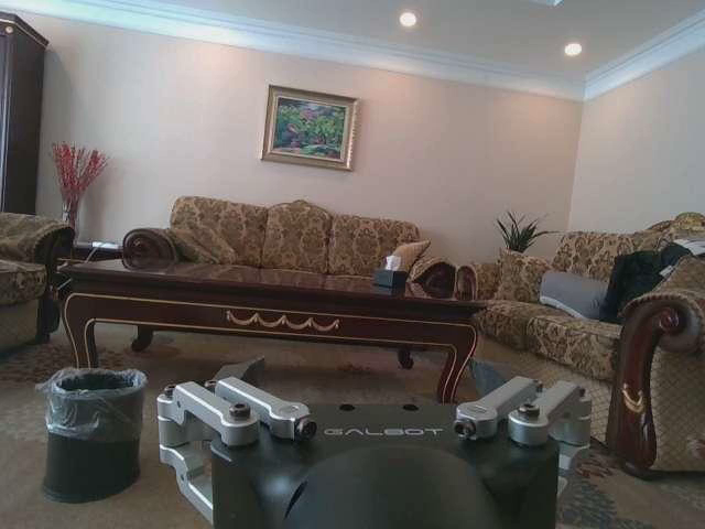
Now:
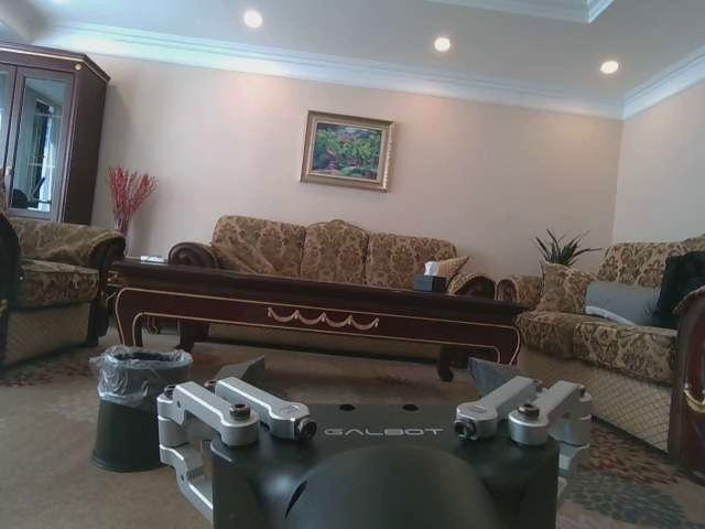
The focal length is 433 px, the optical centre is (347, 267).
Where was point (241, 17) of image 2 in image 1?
out of view
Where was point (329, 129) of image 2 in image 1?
[291, 105]
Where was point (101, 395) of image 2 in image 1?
[49, 427]
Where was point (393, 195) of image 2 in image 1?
[357, 175]
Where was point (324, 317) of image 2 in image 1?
[284, 320]
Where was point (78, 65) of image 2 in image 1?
[9, 27]
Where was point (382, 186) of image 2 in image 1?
[346, 166]
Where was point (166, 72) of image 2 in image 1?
[113, 37]
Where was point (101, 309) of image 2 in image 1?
[51, 302]
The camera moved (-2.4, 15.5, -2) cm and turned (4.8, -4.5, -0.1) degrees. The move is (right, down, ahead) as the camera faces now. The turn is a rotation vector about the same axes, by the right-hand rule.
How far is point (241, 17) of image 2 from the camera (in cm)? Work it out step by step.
In image 1: out of view, so can't triangulate
Depth by eye ~ 347.2 cm
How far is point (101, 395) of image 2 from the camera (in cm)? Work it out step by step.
In image 1: (49, 427)
Lens distortion: small
Without the rotation = (49, 427) rotated by (-4.8, 4.5, 0.1) degrees = (87, 460)
Shift in y = 460 - 395 = 65 px
Pixels from centre = 460 - 267 = 193 px
Depth = (focal length * move down - pixels from centre * move ahead) / shift = (433 * 15.5 - 193 * (-2)) / 65 = (6711.5 - (-386)) / 65 = 7097.5 / 65 = 109.2 cm
